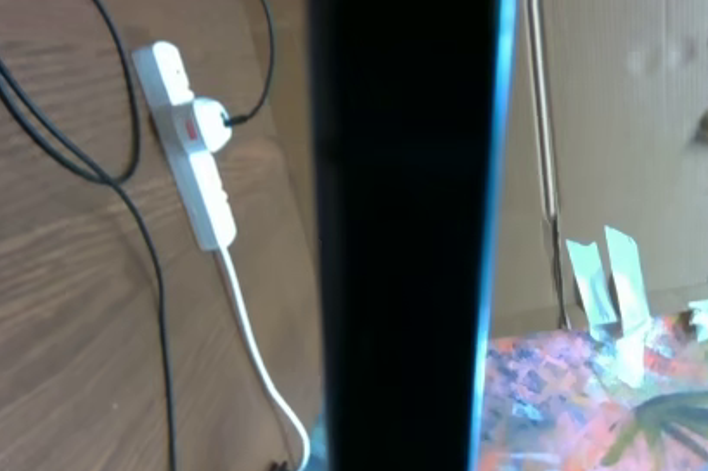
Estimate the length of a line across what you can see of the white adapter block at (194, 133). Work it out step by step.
True span ≈ 20.3 cm
Opposite edges: (162, 42), (232, 239)
Span in the image = √((232 − 162)² + (239 − 42)²) = 209 px
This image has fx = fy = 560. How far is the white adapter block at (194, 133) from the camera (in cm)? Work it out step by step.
Depth = focal length × true span / span in the image = 560 × 20.3 / 209 = 54.4 cm
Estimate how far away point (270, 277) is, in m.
0.798
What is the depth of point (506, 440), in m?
1.171
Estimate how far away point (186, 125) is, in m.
0.535
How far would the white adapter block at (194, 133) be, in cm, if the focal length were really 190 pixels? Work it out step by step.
Depth = focal length × true span / span in the image = 190 × 20.3 / 209 = 18.5 cm
